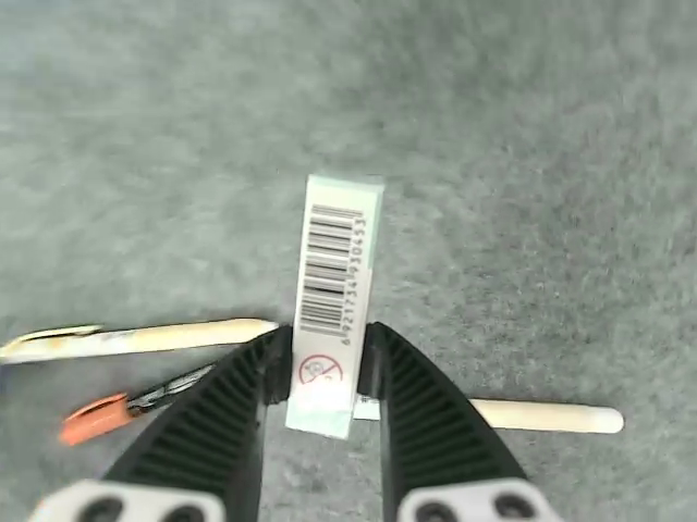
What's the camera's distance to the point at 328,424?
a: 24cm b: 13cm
b

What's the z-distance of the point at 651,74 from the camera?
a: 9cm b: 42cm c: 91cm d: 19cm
d

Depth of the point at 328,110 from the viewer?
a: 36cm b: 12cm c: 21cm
c

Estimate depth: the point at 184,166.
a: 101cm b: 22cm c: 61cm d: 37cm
b

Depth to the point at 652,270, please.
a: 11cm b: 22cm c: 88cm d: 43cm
b

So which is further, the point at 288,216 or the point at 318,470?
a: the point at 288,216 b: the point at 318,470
b

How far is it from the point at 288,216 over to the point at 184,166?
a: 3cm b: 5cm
b

